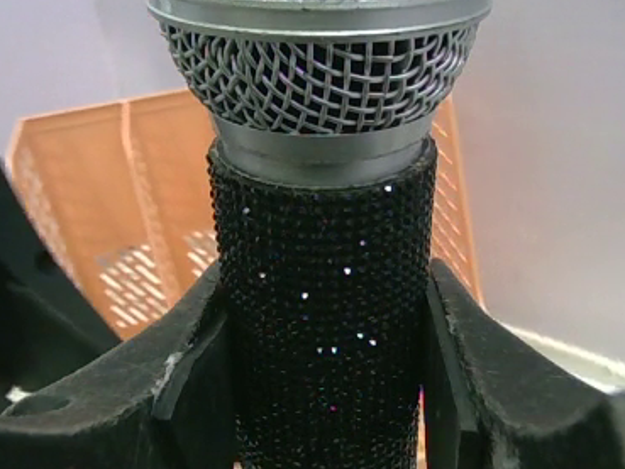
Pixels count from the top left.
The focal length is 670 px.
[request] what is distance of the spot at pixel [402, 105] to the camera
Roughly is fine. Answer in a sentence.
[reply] The spot at pixel [402, 105] appears at a camera distance of 9 cm.
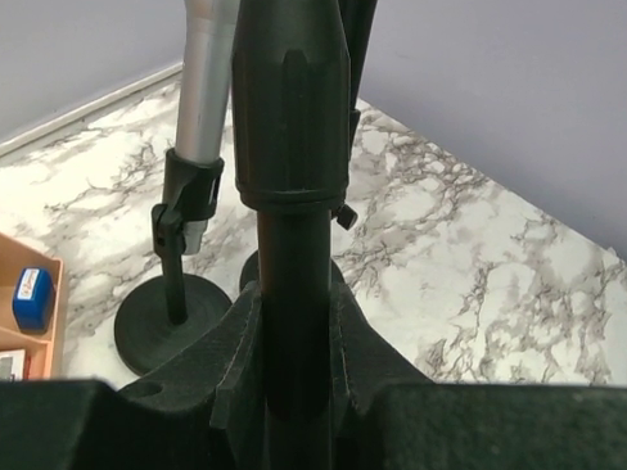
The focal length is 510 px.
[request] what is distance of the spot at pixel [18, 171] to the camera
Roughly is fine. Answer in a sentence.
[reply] The spot at pixel [18, 171] appears at a camera distance of 56 cm.
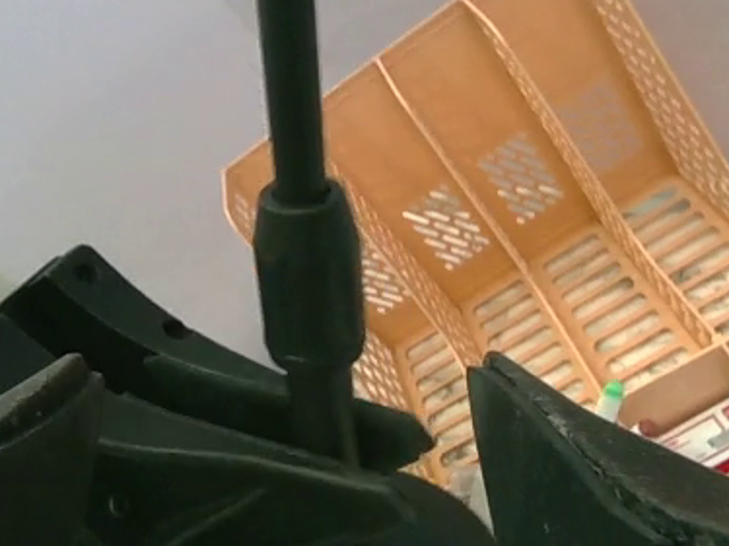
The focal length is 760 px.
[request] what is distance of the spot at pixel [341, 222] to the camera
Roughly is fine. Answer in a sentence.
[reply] The spot at pixel [341, 222] appears at a camera distance of 16 cm.
